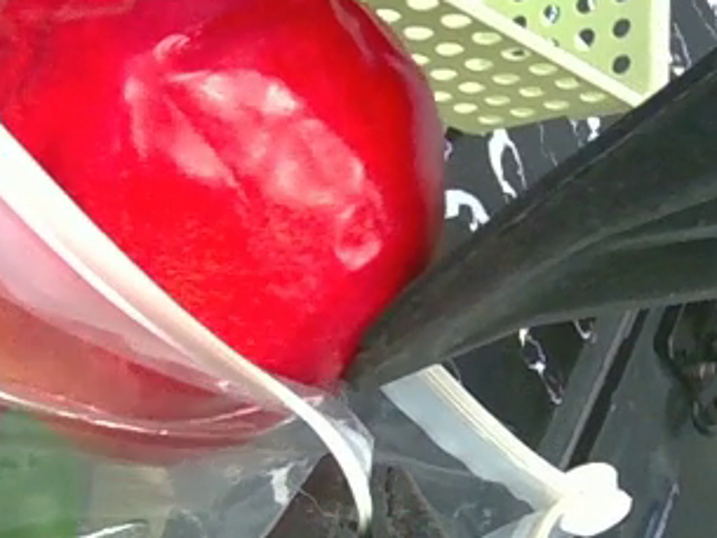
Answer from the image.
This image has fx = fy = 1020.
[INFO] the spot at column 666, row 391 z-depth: 51.2 centimetres
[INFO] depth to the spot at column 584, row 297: 14.8 centimetres
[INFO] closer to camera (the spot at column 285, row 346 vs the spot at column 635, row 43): the spot at column 285, row 346
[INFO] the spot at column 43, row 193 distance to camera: 11.9 centimetres
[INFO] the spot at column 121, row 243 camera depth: 12.2 centimetres
